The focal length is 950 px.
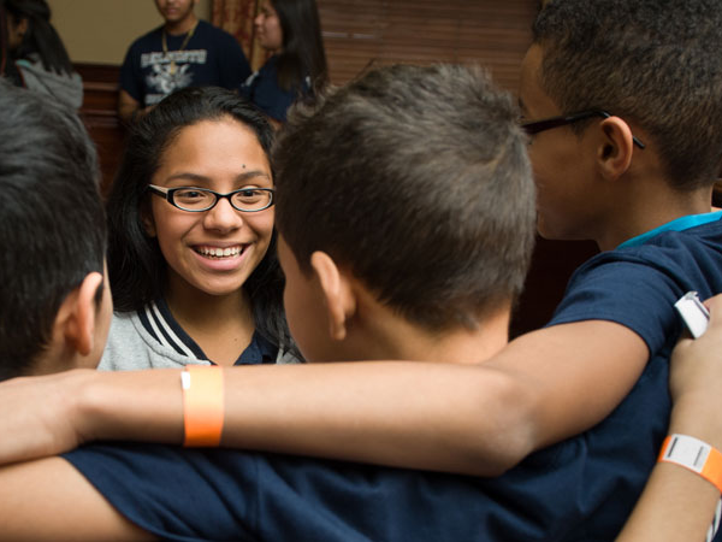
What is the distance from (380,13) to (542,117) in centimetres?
561

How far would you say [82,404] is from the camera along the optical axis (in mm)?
728

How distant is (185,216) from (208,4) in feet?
17.7

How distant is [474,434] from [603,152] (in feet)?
2.22

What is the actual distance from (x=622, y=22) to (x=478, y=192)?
571mm

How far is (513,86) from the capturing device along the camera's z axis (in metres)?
7.08

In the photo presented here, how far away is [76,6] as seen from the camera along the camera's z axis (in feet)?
21.4

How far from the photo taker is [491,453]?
780mm

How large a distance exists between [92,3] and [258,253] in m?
5.45

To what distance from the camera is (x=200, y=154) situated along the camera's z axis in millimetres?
1627

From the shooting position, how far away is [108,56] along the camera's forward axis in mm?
6640

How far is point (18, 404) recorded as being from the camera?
724mm

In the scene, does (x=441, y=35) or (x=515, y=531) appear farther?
(x=441, y=35)

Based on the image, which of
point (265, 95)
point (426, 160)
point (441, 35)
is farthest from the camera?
point (441, 35)

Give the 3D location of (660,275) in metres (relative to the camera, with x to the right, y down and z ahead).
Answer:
(0.34, 0.00, 1.09)

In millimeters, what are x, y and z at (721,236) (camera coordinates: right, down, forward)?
(482, -46, 1265)

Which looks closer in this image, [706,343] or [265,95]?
[706,343]

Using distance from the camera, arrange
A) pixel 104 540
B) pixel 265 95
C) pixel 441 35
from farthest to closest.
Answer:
pixel 441 35
pixel 265 95
pixel 104 540

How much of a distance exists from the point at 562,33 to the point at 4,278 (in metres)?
0.91

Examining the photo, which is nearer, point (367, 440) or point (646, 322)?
point (367, 440)

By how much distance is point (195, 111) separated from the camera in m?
1.66

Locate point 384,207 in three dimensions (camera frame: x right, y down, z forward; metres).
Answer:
(0.02, -0.06, 0.86)

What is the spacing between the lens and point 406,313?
0.89m
